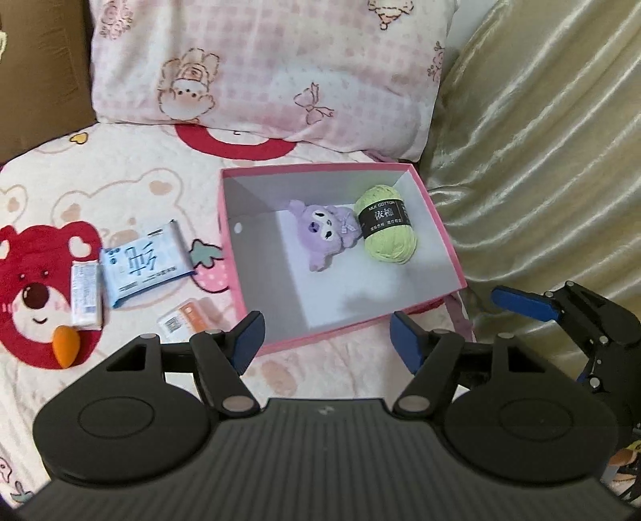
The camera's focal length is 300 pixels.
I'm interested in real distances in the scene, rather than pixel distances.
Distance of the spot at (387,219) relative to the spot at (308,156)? The distance is about 195 mm.
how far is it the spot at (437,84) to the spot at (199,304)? 553 mm or so.
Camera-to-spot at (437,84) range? I'd say 467 mm.
